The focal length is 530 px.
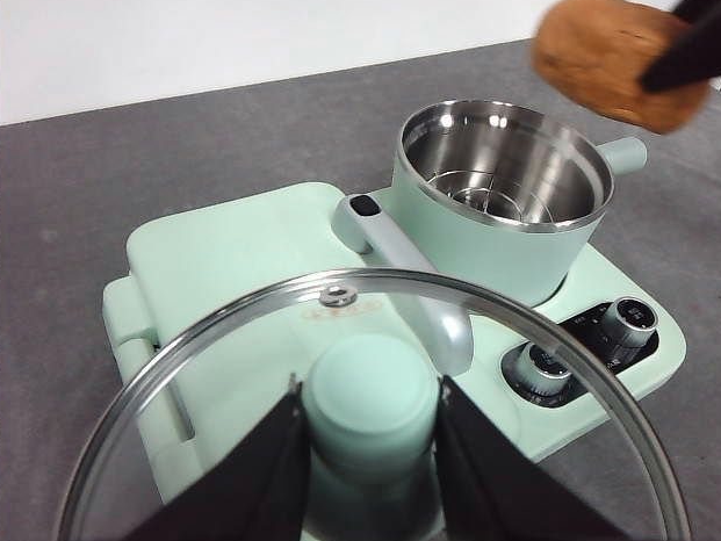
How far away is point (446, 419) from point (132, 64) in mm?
637

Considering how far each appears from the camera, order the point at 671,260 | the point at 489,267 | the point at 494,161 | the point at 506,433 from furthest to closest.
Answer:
1. the point at 671,260
2. the point at 494,161
3. the point at 489,267
4. the point at 506,433

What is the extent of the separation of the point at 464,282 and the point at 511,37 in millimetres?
810

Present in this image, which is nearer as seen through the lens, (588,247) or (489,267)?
(489,267)

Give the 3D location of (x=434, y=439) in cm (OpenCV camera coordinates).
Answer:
(1.4, 3.3, 10.2)

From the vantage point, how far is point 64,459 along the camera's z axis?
1.120 ft

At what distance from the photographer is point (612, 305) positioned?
38.5 centimetres

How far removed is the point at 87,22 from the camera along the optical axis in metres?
0.56

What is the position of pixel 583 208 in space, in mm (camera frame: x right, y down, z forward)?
(169, -47, 397)

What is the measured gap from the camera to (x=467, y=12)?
0.79 m

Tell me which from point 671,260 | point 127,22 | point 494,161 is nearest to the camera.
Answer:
point 494,161

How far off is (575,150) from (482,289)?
0.909 ft

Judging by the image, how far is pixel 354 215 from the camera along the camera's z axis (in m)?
0.35

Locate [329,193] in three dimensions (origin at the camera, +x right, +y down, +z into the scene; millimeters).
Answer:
(-25, -62, 421)

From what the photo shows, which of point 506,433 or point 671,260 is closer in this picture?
point 506,433

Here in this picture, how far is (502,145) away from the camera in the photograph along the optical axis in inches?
17.31

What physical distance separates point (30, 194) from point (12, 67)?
14.9 centimetres

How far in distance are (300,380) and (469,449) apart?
21.8 cm

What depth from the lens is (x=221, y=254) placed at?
36.0 cm

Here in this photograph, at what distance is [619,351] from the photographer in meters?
0.37

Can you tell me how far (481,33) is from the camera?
32.81 inches

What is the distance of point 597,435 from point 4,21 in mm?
652
